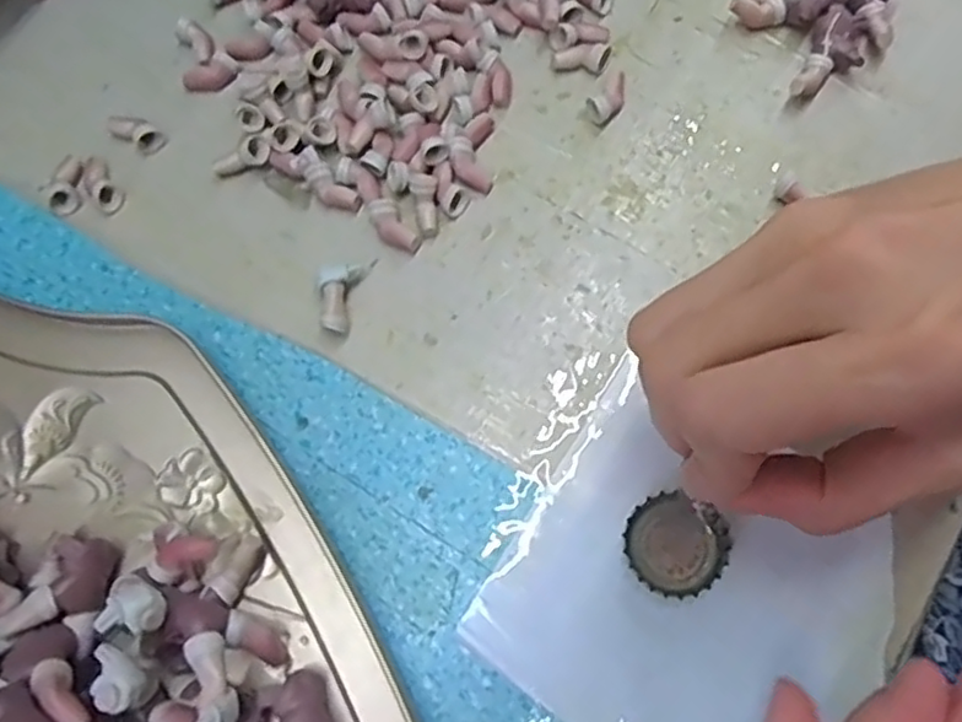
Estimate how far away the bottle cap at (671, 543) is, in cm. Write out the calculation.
Edges: (624, 543), (732, 543)
Real span: about 3.1 cm
Apparent span = 732 - 624 = 108 px
Focal length: about 750 px
Distance = focal length * real span / apparent span = 750 * 3.1 / 108 = 21.5 cm
